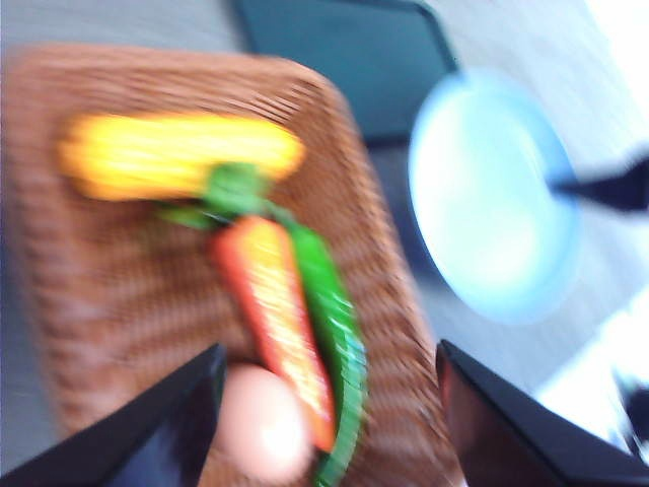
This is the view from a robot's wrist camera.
Q1. How far does the egg at pixel <262, 421> lie from the point of view of this shot?
A1. 22.8 centimeters.

Q2. Let me know how far beyond the spot at pixel <480, 276> the spot at pixel <480, 27> sits along the viewing direction.
A2. 17.8 centimeters.

Q3. distance the egg at pixel <262, 421> and the spot at pixel <115, 428>
A3. 15.6 centimeters.

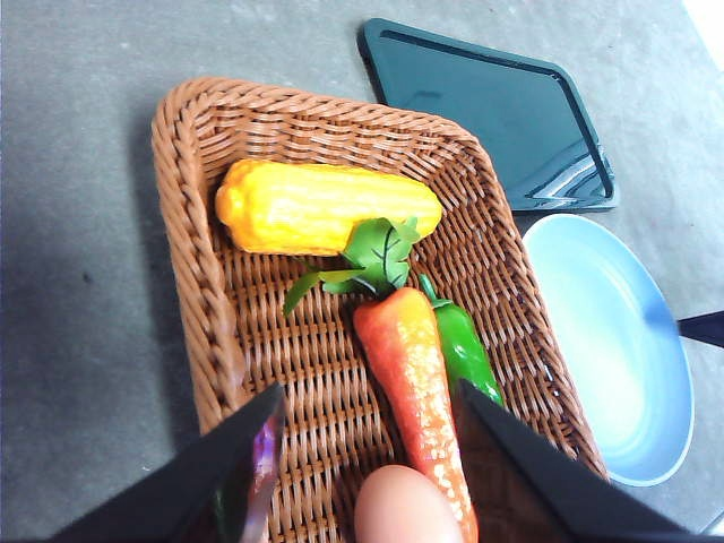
Q4. How far does the black tray at pixel <497, 125> lie from the point of view of this shot?
A4. 44.9 centimeters.

Q5. Let me know how far beyond the egg at pixel <406, 506> the spot at pixel <499, 51> sits along the viewing direction.
A5. 27.0 centimeters.

Q6. distance the wicker basket at pixel <188, 226> and the corn at pixel <306, 206>
A6. 5.8 centimeters.

